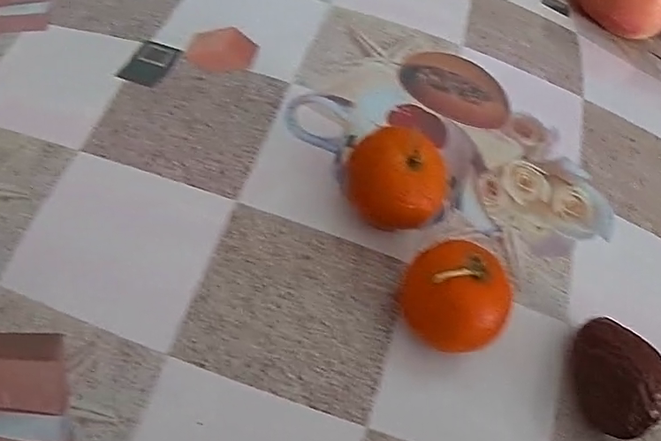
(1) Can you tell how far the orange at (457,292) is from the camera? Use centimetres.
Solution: Roughly 15.5 centimetres.
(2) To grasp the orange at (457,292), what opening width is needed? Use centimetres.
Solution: I'd estimate 3.5 centimetres.
